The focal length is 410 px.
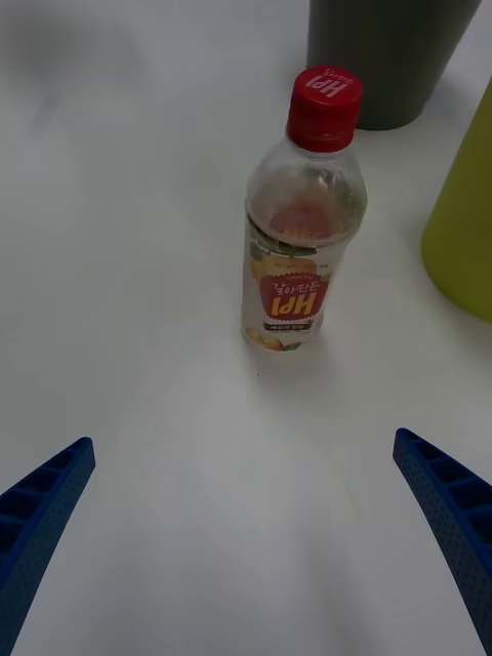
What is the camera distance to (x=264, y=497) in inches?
10.81

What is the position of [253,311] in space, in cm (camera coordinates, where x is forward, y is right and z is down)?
(29.1, 0.9, -1.4)

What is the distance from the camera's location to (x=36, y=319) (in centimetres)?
32.5

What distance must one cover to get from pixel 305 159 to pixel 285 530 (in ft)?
0.743

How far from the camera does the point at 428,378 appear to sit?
12.93 inches

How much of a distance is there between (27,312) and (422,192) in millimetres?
410

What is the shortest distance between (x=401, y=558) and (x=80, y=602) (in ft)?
0.667

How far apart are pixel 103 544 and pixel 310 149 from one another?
0.257 metres

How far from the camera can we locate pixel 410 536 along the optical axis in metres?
0.271

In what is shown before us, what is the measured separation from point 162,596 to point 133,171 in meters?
0.379

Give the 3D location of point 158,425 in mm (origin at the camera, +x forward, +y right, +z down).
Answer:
(291, -60, 69)

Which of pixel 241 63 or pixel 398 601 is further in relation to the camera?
pixel 241 63

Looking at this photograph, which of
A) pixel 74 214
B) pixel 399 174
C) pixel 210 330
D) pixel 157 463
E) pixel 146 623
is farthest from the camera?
pixel 399 174

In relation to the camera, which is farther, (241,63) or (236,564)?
(241,63)

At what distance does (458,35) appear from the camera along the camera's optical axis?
408 mm

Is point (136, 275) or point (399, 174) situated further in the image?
point (399, 174)

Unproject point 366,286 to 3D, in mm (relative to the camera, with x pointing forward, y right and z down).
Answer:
(371, 115, -41)

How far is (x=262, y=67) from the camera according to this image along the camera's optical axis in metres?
0.542

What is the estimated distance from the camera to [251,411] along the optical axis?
30.4cm

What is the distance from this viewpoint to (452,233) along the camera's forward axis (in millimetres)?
335

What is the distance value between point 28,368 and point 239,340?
0.538 feet

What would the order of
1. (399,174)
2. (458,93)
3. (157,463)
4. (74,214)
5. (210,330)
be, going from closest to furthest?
(157,463) → (210,330) → (74,214) → (399,174) → (458,93)

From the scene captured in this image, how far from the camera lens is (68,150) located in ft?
1.402
